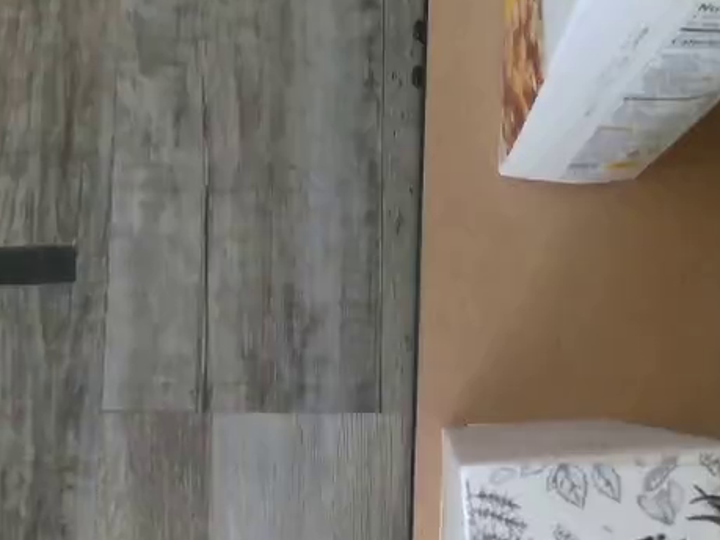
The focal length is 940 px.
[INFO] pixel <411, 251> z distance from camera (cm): 46.8
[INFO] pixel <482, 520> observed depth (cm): 20.2
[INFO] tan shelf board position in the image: <651, 308>
